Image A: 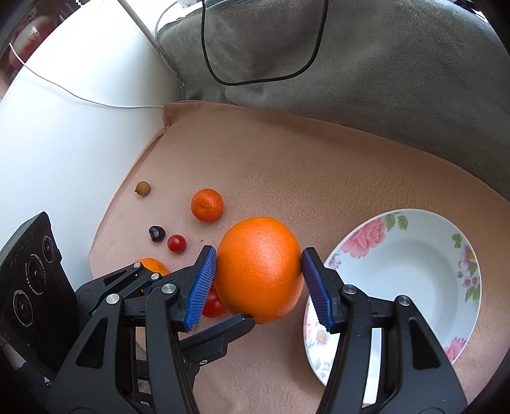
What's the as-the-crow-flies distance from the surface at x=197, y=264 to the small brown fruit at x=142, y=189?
28.8 cm
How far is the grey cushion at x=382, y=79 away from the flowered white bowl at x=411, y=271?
17.8 cm
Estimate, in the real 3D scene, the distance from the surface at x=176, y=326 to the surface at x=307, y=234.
16.1 cm
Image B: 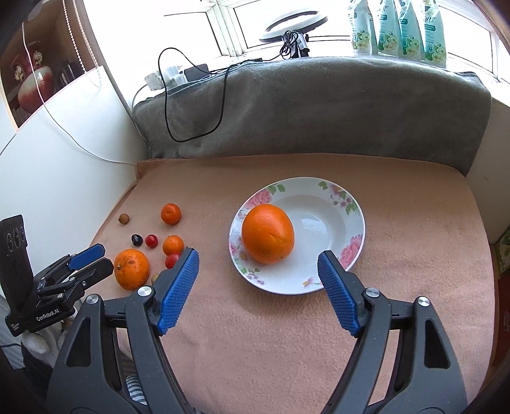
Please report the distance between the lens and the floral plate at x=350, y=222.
23.3 cm
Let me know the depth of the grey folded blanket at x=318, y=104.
27.4 cm
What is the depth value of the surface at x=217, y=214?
34.6 cm
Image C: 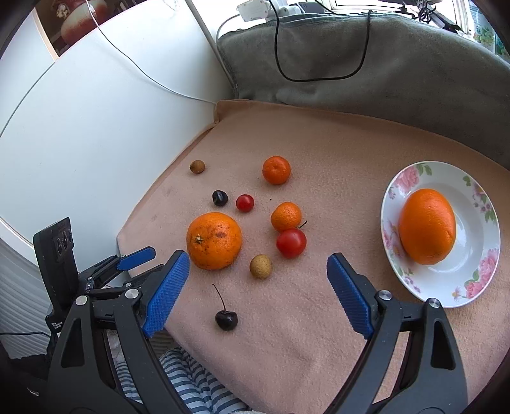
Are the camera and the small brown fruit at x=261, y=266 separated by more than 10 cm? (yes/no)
Yes
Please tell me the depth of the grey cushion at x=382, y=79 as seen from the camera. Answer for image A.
12.2 cm
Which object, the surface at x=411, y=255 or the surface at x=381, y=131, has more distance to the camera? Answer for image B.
The surface at x=381, y=131
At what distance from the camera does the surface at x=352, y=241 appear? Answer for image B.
21.4 cm
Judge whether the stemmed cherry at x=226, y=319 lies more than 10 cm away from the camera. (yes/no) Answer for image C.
Yes
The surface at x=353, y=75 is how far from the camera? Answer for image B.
21.9 cm
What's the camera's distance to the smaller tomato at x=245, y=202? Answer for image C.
27.3 cm
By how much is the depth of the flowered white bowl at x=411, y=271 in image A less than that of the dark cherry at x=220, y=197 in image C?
16.0 cm
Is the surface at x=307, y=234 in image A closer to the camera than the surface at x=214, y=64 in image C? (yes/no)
Yes
